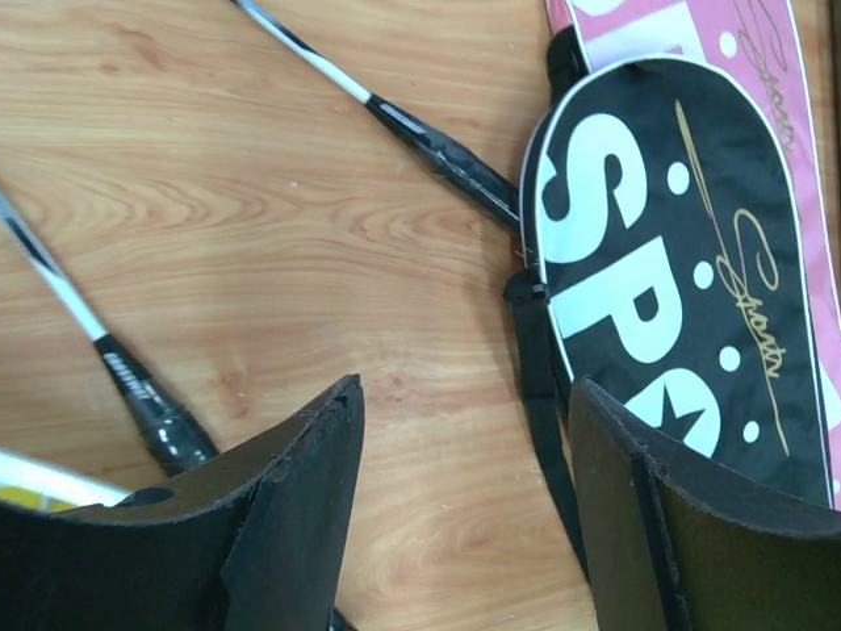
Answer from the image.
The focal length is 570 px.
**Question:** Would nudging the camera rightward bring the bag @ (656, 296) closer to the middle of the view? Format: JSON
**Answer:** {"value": "yes"}

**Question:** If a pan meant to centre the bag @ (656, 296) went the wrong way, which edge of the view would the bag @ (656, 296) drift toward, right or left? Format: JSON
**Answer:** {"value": "right"}

